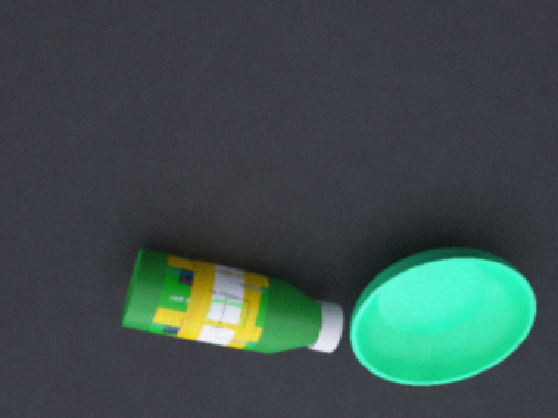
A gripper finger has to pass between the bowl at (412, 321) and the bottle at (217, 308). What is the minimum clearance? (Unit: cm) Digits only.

0.6

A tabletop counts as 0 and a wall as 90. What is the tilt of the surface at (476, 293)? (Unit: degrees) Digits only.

0

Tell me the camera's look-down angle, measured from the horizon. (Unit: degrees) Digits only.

51

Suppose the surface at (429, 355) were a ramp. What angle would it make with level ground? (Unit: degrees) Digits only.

46

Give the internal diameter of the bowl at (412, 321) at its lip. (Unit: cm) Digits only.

11.0

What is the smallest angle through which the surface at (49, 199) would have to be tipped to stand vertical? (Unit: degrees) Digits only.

90

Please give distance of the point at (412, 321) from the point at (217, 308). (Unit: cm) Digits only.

14.3

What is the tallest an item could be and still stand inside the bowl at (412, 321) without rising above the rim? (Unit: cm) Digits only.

2.5

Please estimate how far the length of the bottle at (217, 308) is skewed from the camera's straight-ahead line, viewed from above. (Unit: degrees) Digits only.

65

